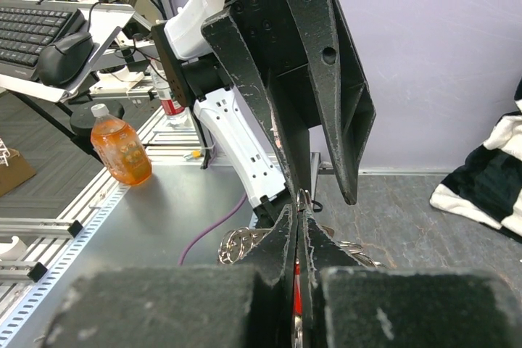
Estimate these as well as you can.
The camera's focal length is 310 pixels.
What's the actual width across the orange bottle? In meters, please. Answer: About 0.095 meters.
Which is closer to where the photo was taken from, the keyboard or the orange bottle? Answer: The keyboard.
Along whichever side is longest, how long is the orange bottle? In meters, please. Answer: About 0.202 meters.
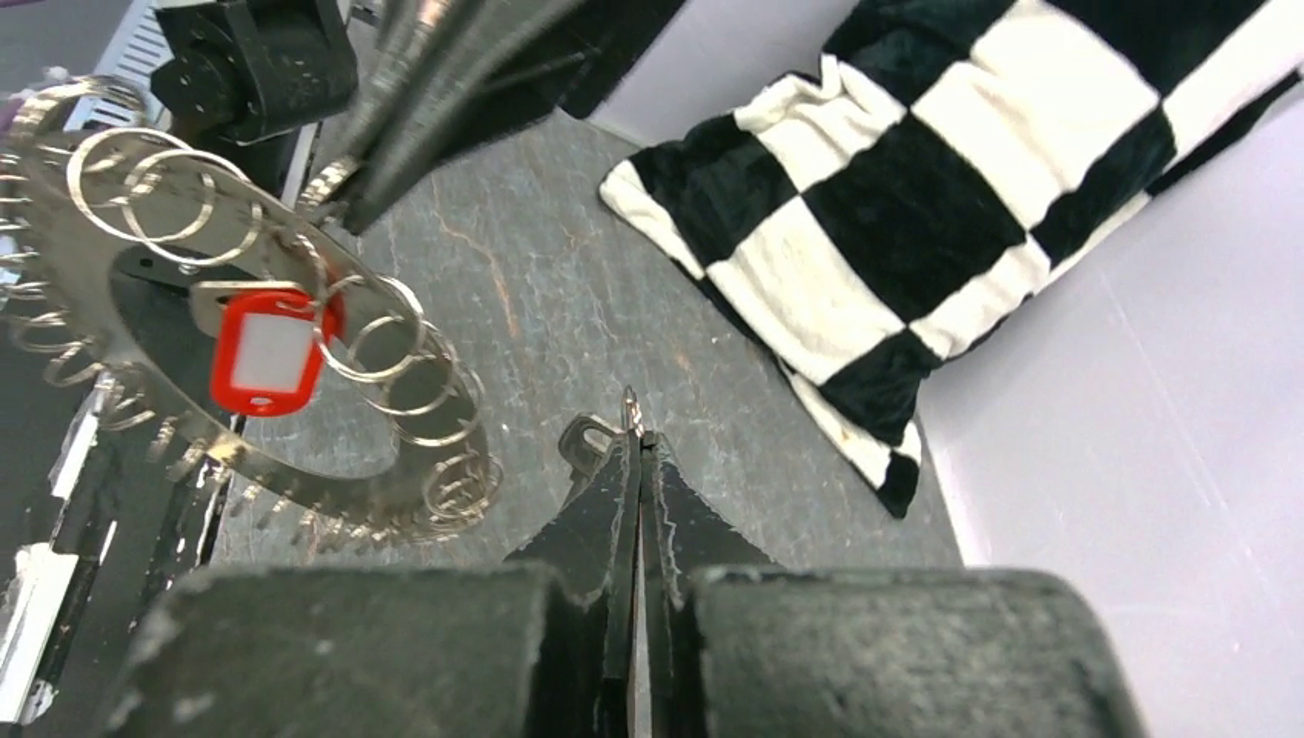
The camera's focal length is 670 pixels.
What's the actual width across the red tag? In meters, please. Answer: About 0.022 meters.
